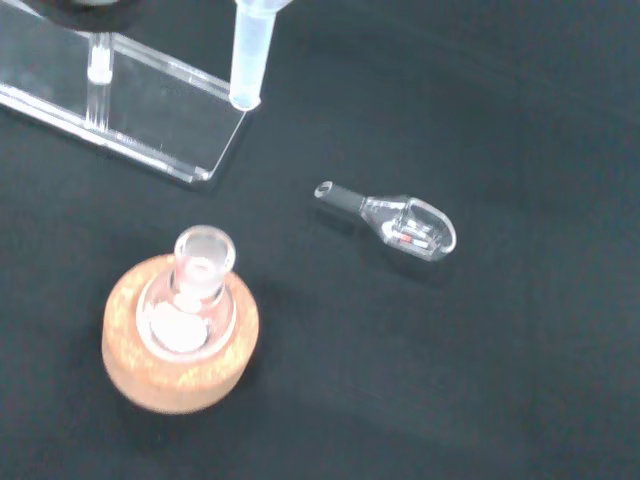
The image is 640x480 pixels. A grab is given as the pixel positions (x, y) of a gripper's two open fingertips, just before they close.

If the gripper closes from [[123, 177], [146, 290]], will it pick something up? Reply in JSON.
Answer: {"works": false, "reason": "slips"}

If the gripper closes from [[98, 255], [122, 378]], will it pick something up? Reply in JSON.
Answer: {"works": false, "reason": "slips"}

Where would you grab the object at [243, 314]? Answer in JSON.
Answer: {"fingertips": [[136, 250], [263, 311]]}

